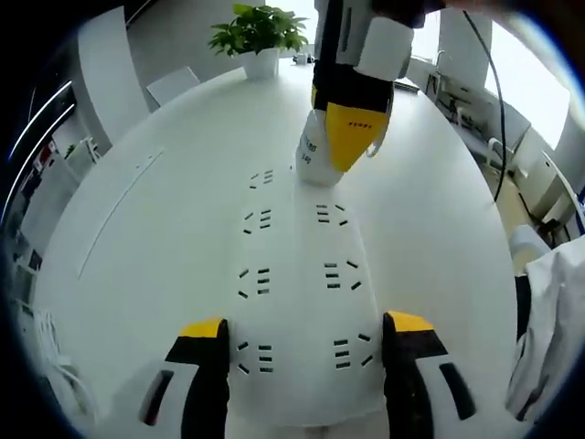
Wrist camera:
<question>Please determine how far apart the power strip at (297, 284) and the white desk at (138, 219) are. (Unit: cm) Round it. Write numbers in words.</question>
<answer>Twenty-three centimetres.</answer>
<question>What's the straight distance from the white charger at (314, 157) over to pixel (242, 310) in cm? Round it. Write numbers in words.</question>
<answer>Eleven centimetres.</answer>
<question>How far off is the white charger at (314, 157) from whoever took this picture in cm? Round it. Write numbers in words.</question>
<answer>Thirteen centimetres.</answer>
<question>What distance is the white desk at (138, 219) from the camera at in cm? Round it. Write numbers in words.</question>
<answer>Nineteen centimetres.</answer>
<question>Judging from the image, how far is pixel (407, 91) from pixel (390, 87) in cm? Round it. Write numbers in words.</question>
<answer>Sixty-two centimetres.</answer>
